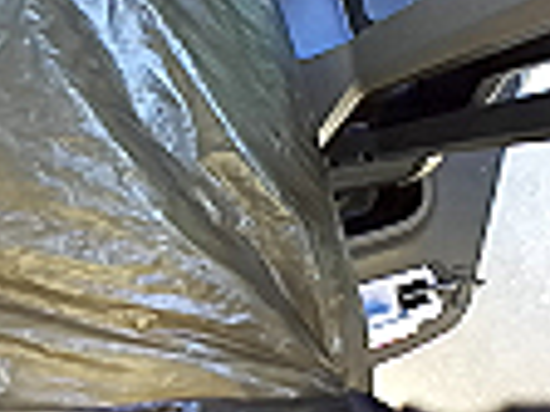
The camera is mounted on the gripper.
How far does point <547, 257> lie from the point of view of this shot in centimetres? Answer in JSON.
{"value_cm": 120}
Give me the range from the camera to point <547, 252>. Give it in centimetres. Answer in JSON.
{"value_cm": 120}
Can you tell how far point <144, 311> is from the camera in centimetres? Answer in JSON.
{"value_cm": 12}
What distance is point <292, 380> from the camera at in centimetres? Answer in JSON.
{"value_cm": 12}
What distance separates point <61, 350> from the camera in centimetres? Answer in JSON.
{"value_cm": 12}
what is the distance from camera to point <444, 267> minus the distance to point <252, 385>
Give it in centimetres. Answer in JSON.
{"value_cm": 39}
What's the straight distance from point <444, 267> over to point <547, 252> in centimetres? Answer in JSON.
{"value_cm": 87}
